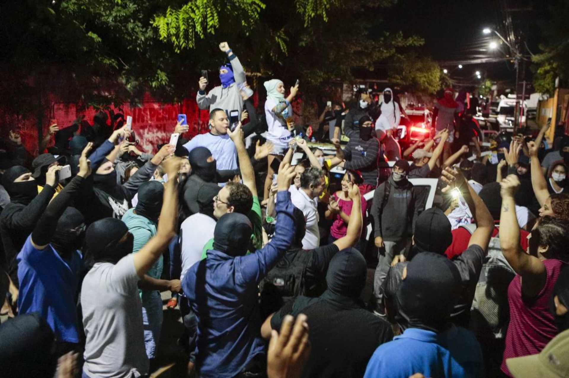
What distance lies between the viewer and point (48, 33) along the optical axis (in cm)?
1016

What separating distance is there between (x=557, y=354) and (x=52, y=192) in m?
3.91

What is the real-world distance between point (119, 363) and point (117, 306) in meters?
0.40

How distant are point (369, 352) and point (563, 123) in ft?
54.2

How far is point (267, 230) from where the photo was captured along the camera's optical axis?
5.41m

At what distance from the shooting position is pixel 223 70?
355 inches

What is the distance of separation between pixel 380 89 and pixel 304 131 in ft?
63.3

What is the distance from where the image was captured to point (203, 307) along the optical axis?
3.57 meters

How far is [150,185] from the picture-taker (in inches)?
190

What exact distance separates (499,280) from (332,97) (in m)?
18.3

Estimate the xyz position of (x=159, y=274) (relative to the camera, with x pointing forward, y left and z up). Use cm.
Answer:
(464, 109, -75)

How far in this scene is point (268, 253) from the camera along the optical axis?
3.52 m

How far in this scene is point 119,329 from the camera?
3.46 metres

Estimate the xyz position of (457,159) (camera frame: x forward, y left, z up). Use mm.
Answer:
(11586, -3789, 651)

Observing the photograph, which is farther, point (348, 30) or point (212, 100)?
point (348, 30)

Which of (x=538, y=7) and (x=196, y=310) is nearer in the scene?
(x=196, y=310)

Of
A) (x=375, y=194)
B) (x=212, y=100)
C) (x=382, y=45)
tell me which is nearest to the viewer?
(x=375, y=194)

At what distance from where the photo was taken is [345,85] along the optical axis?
92.4 feet

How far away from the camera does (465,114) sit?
14289 mm

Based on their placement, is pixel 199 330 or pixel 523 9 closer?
pixel 199 330

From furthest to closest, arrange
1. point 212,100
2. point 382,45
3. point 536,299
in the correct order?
point 382,45 > point 212,100 > point 536,299

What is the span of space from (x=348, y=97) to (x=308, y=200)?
77.1 ft

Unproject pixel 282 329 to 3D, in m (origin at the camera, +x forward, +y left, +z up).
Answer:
(2.14, 0.01, -0.57)
